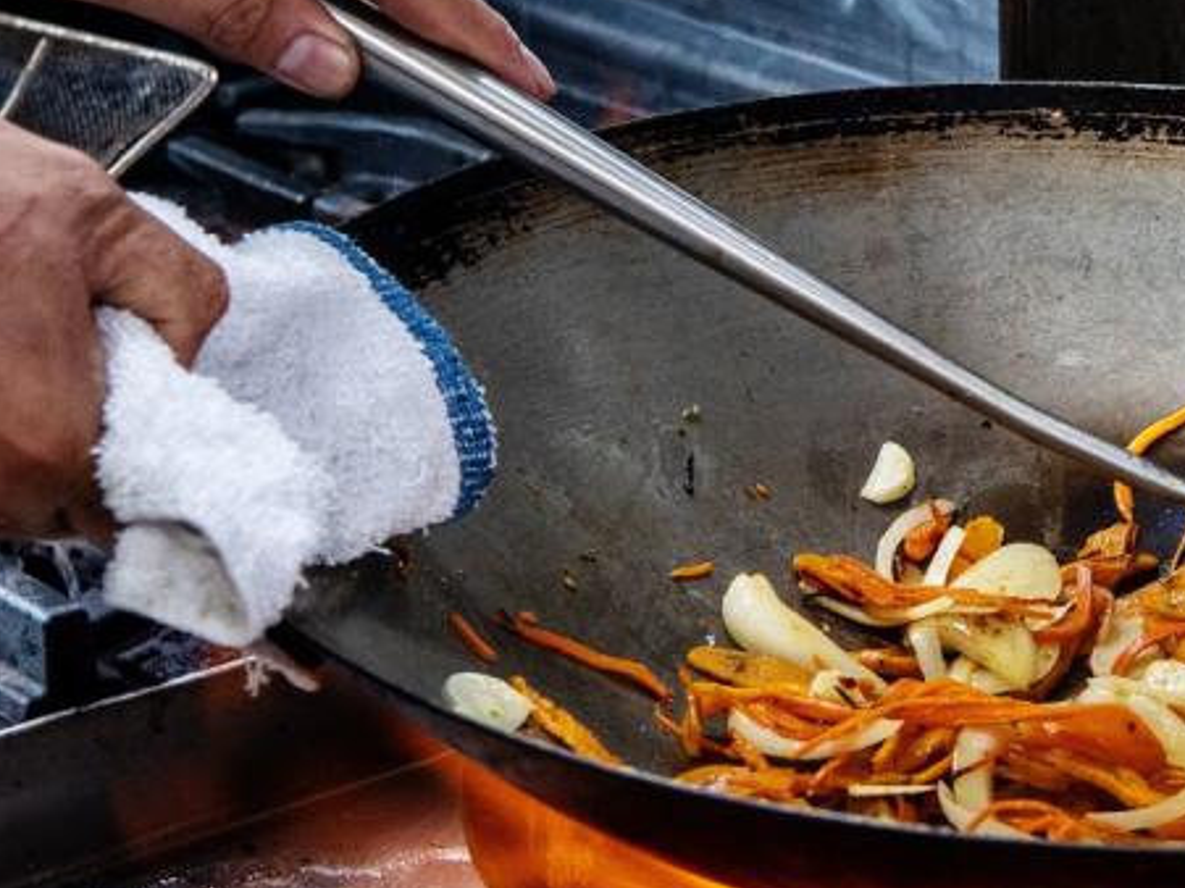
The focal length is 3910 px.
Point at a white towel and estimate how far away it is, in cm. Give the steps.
Location: (282, 434)
Edge pixels: (109, 597), (413, 298)
Span in the image = sqrt((413 - 109)^2 + (597 - 298)^2) = 426 px
True span: about 10.0 cm
Depth = focal length * true span / span in the image = 3910 * 10.0 / 426 = 91.8 cm
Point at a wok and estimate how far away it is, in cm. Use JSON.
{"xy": [1115, 337], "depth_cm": 119.6}
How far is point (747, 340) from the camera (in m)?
1.163
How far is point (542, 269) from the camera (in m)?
1.118
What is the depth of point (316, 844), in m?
1.121
